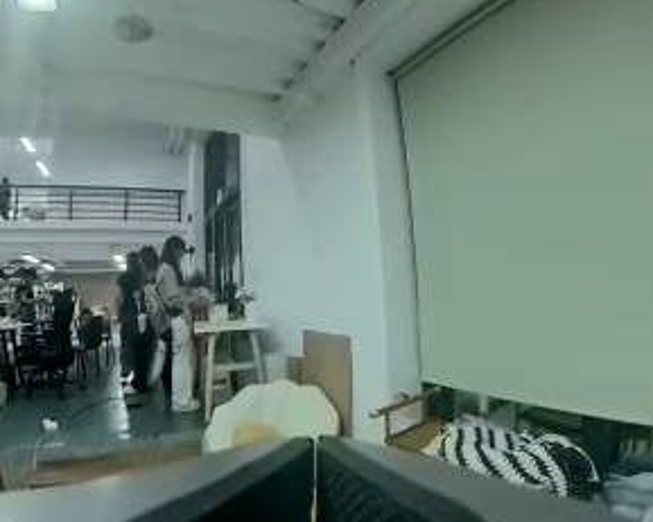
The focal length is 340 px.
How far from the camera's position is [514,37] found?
1320mm

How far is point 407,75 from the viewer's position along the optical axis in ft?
6.33

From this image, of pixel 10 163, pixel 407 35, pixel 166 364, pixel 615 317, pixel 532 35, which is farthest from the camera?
pixel 10 163

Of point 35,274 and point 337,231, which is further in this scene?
point 35,274

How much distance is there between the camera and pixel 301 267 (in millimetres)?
2681

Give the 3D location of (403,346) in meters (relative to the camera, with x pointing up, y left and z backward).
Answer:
(-0.477, -0.430, -1.847)

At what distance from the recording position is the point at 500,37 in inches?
54.36

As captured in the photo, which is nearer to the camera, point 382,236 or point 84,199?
point 382,236

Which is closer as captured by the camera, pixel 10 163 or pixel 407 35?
pixel 407 35

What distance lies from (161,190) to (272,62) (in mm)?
3901

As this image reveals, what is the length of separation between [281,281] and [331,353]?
970mm

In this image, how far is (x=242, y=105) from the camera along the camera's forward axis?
275.5 cm

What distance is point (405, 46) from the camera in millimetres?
1819

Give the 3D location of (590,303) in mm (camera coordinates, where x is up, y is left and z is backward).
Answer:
(-153, -1002, -1109)

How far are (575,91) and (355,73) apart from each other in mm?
1313

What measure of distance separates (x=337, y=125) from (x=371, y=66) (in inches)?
17.20

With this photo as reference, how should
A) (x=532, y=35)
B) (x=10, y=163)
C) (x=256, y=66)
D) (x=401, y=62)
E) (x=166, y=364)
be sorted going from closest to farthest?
(x=532, y=35) < (x=401, y=62) < (x=256, y=66) < (x=166, y=364) < (x=10, y=163)

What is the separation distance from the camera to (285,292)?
9.684 ft

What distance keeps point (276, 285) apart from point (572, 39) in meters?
2.74

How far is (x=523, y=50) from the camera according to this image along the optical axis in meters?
1.29

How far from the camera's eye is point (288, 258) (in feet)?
9.48

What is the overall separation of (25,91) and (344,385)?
122.74 inches

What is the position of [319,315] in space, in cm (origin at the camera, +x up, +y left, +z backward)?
(-39.0, 4.9, -243.1)
